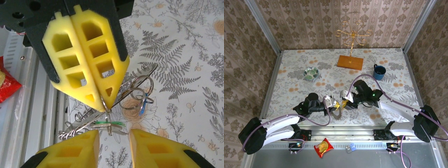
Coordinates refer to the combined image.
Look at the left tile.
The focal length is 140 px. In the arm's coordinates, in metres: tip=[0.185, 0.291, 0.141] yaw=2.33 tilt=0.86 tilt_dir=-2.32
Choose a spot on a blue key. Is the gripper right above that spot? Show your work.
Blue key: at (142, 109)
Spot straight below the gripper: (120, 141)
Error right in the image ≈ 0.038 m
Error up in the image ≈ 0.048 m
Image right, in the arm's axes = (cos(yaw), sin(yaw)) = (cos(2.33), sin(2.33)) = (-0.688, 0.725)
Image up, in the arm's axes = (-sin(yaw), cos(yaw)) = (-0.725, -0.688)
Move = error right × image right + error up × image up = 0.038 × (-0.688, 0.725) + 0.048 × (-0.725, -0.688) = (-0.061, -0.005) m
New position = tip + move = (0.185, 0.291) + (-0.061, -0.005) = (0.124, 0.286) m
Distance to move = √((-0.061)² + (-0.005)²) = 0.061 m
Lined up (within 0.02 m)? 0.061 ≥ 0.02, so no
